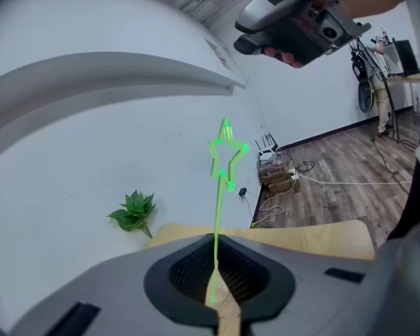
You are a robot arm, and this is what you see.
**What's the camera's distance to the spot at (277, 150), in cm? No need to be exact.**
163cm.

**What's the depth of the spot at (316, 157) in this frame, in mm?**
1533mm.

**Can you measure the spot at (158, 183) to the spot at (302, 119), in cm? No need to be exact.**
264cm.

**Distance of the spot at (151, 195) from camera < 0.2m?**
No.

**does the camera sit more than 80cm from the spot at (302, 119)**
Yes.

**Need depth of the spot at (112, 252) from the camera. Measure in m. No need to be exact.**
0.31m.

